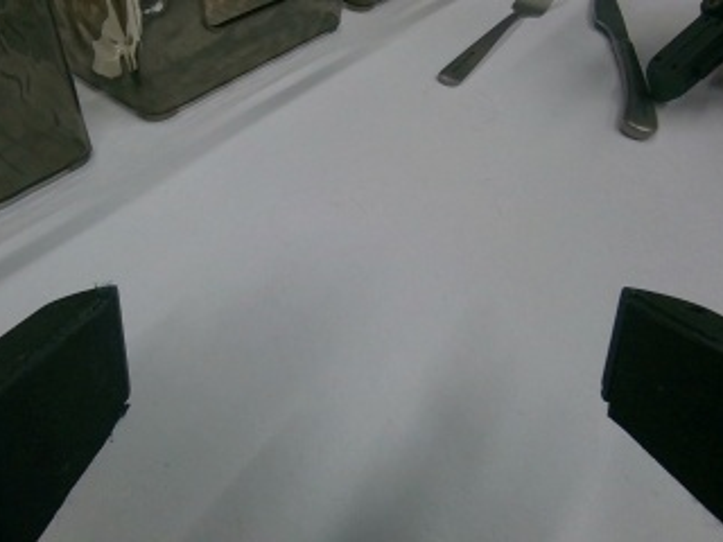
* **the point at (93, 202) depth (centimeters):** 18.0
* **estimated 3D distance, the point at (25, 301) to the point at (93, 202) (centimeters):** 4.8
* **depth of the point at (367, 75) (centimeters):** 27.0
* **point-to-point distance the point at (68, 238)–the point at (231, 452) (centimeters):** 9.9
